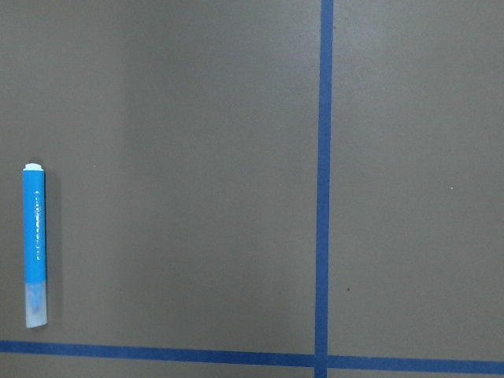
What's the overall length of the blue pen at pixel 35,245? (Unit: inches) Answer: Around 5.3 in long.
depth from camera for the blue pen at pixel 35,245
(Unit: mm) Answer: Roughly 298 mm from the viewpoint.
